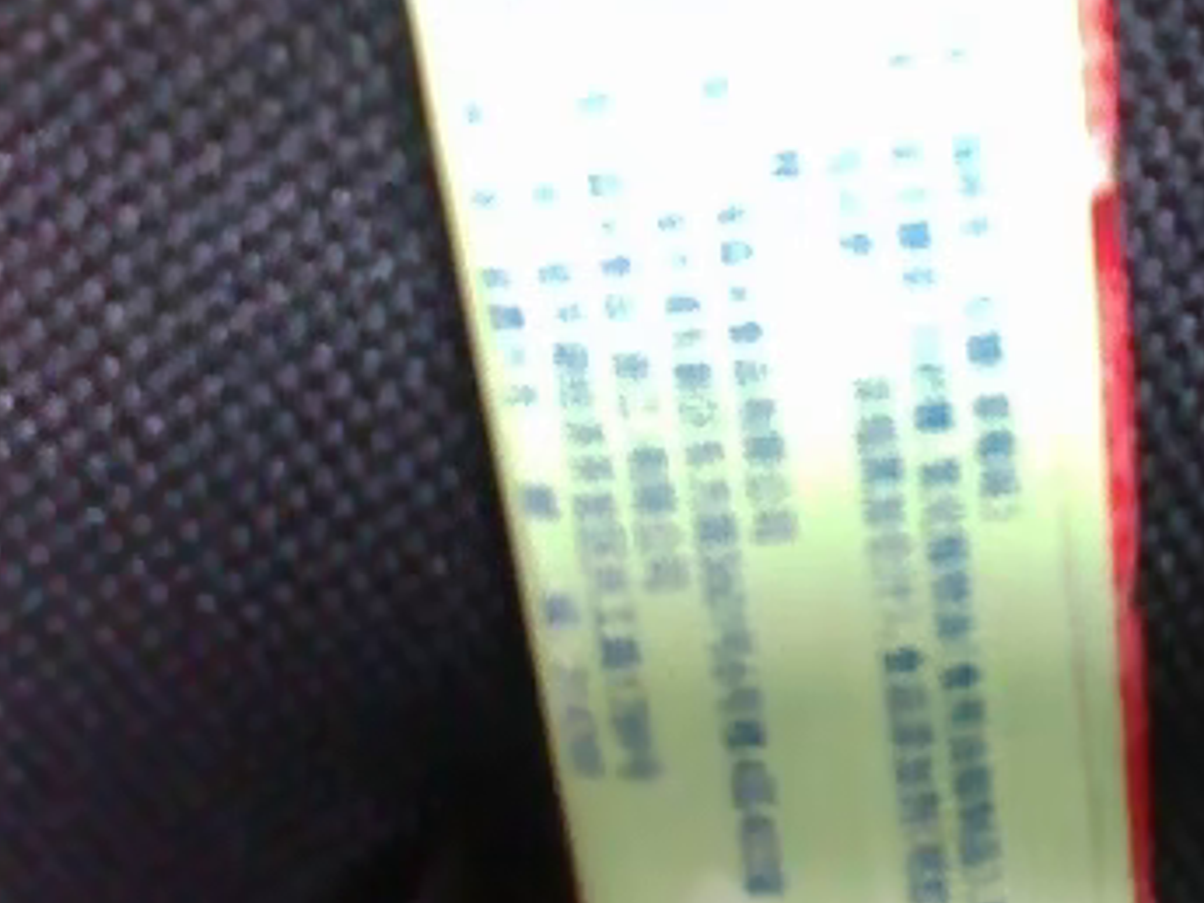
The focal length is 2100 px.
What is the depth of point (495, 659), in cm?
11.8
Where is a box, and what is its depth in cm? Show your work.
Pixel: (796, 477)
Endpoints: (507, 533), (1127, 471)
Apparent span = sqrt((1127 - 507)^2 + (533 - 471)^2) = 623 px
True span ≈ 2.9 cm
Depth = focal length * true span / apparent span = 2100 * 2.9 / 623 = 9.8 cm
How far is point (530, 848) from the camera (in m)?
0.121
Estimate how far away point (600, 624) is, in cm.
9.8
